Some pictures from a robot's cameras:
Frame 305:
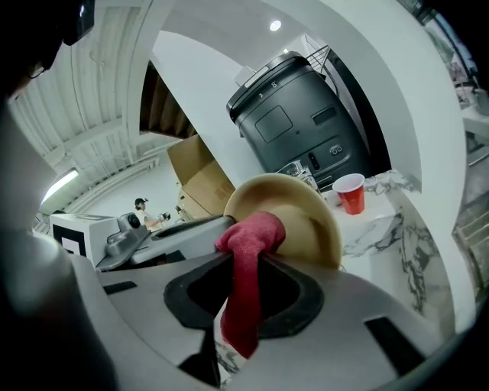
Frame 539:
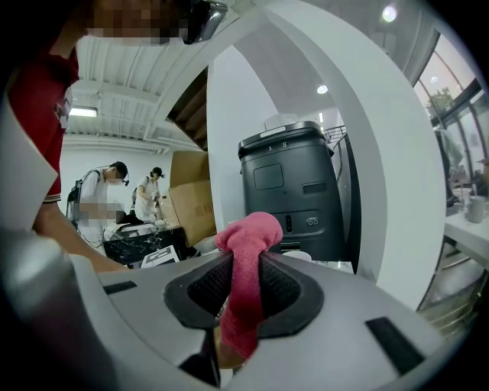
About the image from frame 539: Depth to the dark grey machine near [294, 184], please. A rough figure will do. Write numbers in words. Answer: Five hundred thirty-seven millimetres.
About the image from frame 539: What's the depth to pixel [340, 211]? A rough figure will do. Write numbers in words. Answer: Four hundred eighty-one millimetres.
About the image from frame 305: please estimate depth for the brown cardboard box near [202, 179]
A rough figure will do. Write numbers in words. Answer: Eight hundred thirty-eight millimetres.
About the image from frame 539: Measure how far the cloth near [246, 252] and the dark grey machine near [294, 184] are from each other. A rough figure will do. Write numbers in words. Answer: Five hundred thirteen millimetres.
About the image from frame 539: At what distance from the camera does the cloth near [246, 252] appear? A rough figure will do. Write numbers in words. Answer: Ninety-five millimetres.
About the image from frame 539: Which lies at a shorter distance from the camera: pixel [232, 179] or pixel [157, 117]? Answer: Pixel [232, 179].
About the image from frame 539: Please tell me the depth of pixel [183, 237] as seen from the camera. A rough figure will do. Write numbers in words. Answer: Seven hundred fifty-six millimetres.
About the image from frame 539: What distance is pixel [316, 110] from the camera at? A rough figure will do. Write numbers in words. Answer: Three thousand four hundred sixty millimetres.
